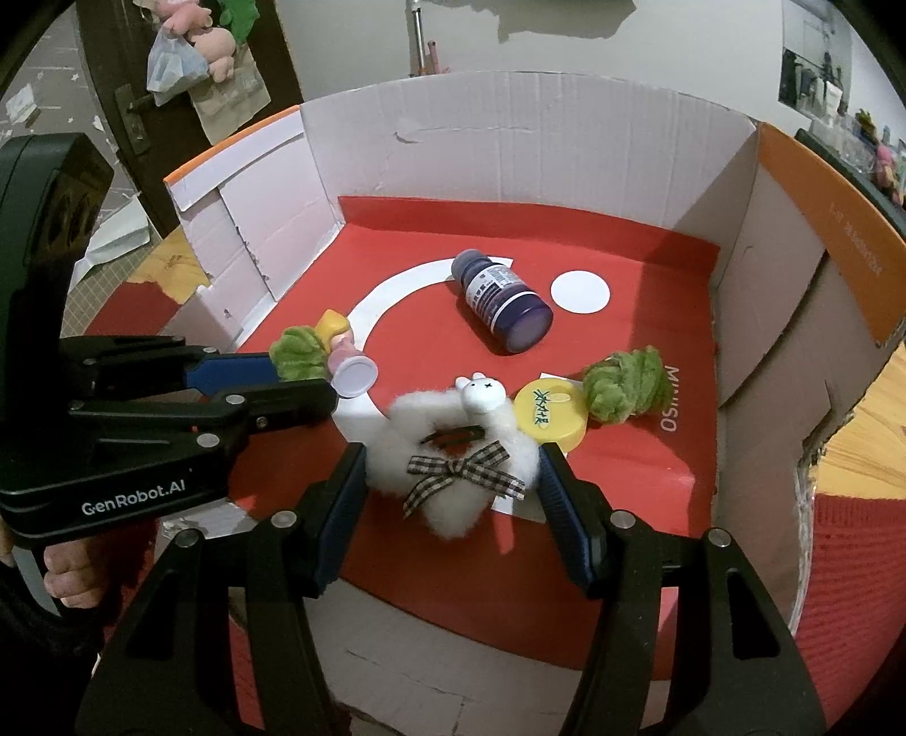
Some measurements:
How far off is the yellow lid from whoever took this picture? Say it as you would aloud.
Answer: One hundred twenty-three millimetres
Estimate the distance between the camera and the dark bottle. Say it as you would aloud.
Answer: One hundred forty-seven millimetres
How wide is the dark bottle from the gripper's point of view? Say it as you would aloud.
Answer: Twenty-six millimetres
